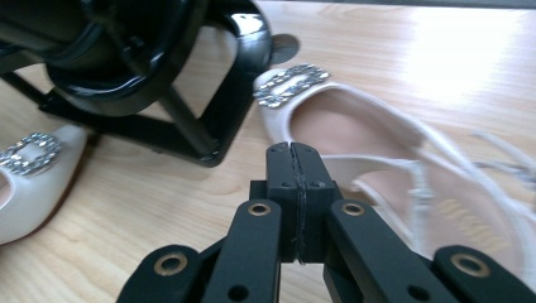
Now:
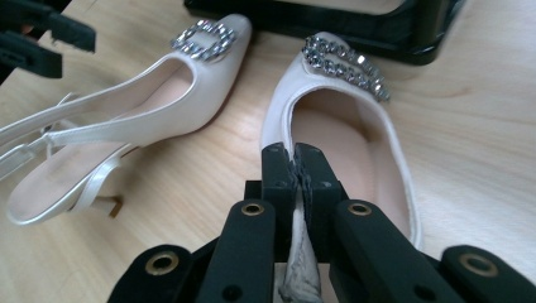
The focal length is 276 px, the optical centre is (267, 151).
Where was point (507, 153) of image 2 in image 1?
hidden
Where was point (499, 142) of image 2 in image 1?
hidden
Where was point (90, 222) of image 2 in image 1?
out of view
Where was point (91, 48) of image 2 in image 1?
out of view
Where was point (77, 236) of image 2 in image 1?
out of view
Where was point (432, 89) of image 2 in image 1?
[217, 187]
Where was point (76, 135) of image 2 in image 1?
out of view
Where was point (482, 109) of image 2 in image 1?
hidden
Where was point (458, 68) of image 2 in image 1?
[235, 169]
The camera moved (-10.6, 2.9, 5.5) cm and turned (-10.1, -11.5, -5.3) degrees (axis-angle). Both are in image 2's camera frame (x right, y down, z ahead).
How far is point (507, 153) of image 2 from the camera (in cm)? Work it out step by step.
Same point in image 1: hidden, so can't triangulate
Depth ≈ 15.4 cm
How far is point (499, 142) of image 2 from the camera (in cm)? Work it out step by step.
Same point in image 1: hidden, so can't triangulate
Depth ≈ 15.7 cm
